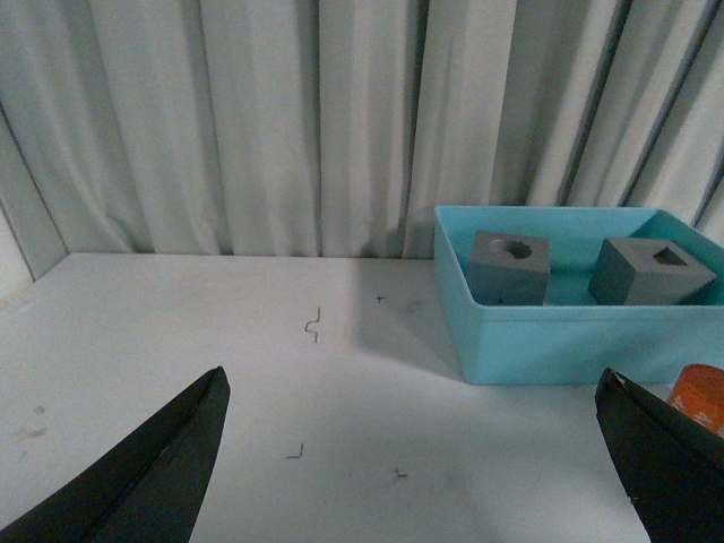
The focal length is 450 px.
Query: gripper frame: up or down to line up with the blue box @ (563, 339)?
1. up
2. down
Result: 2. down
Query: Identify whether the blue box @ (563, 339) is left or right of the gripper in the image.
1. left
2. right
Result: 2. right
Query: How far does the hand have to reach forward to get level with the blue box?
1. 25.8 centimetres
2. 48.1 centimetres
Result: 1. 25.8 centimetres
